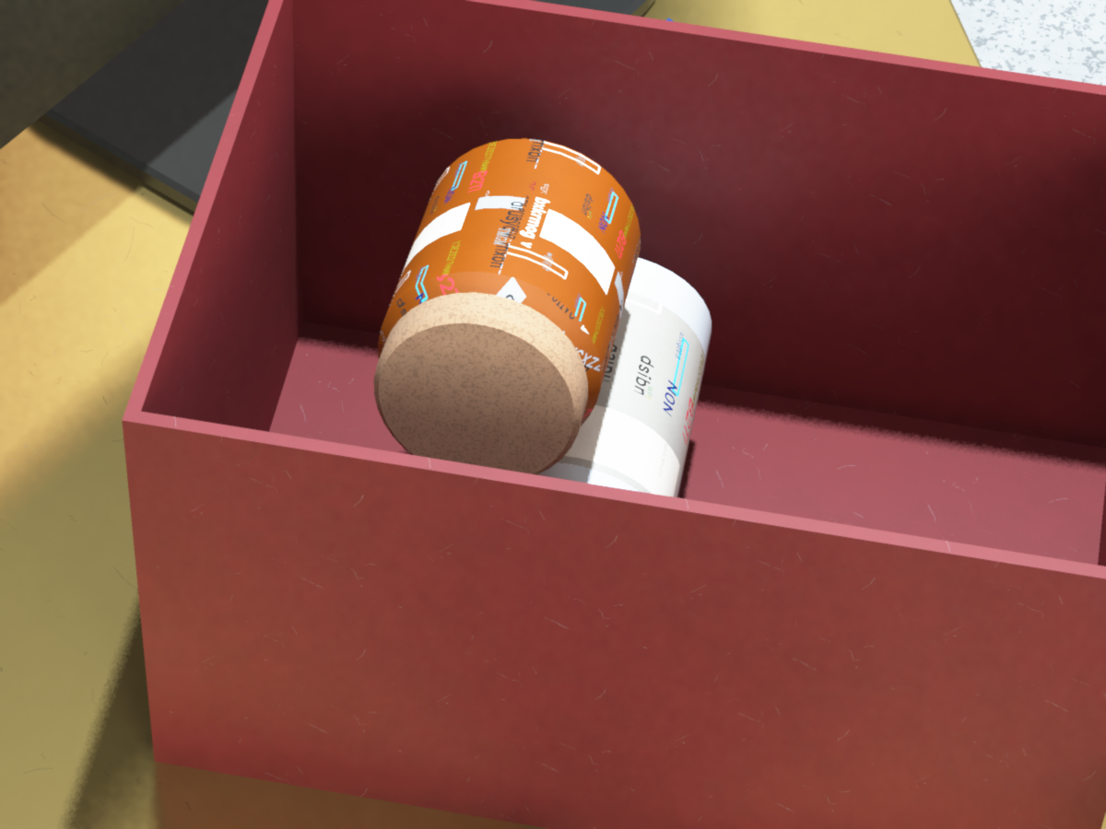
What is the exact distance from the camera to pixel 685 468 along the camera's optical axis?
1.194 meters

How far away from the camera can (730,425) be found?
47.54 inches

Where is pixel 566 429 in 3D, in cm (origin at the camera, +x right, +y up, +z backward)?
(0.4, -0.5, -103.4)

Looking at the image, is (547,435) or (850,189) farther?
(850,189)

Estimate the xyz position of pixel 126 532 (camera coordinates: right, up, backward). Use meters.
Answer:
(-0.146, -0.041, -1.171)

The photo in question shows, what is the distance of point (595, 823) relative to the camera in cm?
109.0

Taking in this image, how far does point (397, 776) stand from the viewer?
109.1 centimetres

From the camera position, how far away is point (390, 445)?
119.6 cm

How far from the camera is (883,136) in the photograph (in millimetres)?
1113

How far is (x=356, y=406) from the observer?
1207 millimetres

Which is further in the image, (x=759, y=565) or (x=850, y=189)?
(x=850, y=189)

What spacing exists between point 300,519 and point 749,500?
233 millimetres

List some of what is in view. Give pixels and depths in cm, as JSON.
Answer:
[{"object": "jar", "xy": [507, 308], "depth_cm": 102.1}]

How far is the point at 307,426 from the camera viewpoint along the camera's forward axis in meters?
1.200

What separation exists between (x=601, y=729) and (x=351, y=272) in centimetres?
23.2

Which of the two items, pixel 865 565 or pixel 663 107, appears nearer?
pixel 865 565

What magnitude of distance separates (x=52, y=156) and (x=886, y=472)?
1.115ft

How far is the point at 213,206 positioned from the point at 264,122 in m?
0.068
